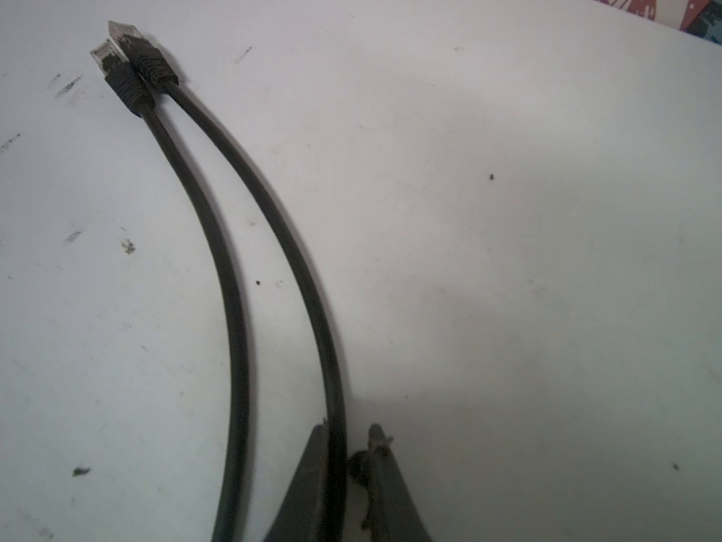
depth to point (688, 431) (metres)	0.108
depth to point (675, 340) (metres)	0.119
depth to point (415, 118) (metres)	0.150
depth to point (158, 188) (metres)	0.129
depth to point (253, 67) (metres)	0.157
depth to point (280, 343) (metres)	0.110
